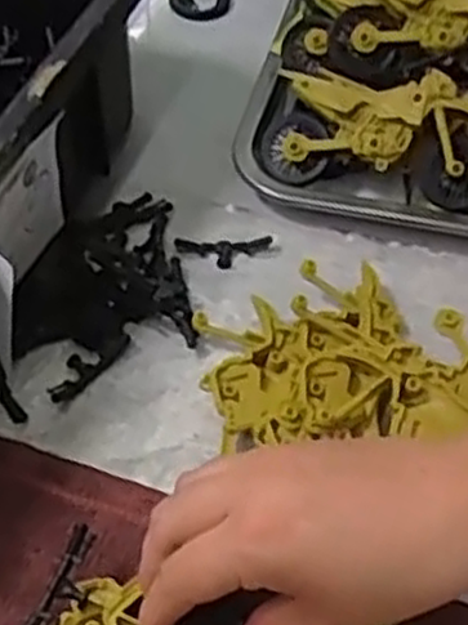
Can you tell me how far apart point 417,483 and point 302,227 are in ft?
0.759

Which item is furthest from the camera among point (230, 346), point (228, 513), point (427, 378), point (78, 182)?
point (78, 182)

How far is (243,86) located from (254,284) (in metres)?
0.167

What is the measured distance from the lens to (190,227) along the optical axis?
0.513 meters

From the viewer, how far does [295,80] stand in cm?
51.6

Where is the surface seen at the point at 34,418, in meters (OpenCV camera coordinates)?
(-0.090, 0.048, 0.436)

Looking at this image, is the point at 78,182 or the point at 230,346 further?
the point at 78,182

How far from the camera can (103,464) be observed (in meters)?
0.421

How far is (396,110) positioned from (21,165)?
19.0 centimetres

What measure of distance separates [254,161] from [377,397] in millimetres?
168

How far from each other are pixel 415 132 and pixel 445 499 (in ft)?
0.822

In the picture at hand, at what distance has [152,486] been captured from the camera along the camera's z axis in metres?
0.411

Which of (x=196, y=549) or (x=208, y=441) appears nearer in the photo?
(x=196, y=549)

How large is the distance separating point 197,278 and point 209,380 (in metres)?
0.079

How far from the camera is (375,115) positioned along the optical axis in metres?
0.503

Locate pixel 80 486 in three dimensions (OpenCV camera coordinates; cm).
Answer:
(-6.5, 7.4, 40.6)

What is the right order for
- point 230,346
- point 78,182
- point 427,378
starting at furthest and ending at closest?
point 78,182, point 230,346, point 427,378

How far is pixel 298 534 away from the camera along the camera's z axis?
0.297m

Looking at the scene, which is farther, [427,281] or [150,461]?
[427,281]

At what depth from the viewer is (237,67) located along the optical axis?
24.18 inches

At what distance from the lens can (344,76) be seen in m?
0.536

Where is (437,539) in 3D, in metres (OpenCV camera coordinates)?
(0.065, 0.073, 0.300)

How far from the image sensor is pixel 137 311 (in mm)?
472
